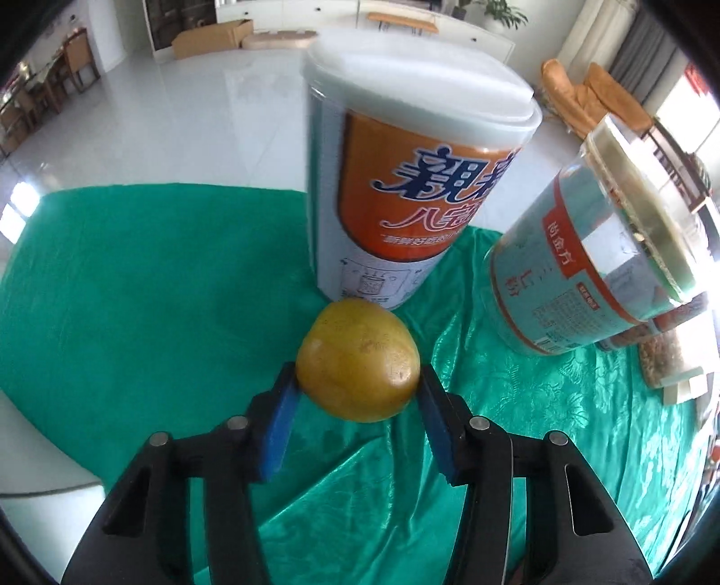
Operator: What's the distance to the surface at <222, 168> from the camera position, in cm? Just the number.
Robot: 15.6
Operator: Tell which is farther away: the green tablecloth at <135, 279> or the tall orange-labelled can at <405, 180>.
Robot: green tablecloth
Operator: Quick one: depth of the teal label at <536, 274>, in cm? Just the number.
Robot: 10.3
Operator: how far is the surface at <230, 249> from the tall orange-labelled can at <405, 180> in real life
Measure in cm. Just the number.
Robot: 10.6
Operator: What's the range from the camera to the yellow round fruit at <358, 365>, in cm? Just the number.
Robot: 8.9
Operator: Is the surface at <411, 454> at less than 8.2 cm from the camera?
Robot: no
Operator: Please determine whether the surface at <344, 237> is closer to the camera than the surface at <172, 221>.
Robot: yes
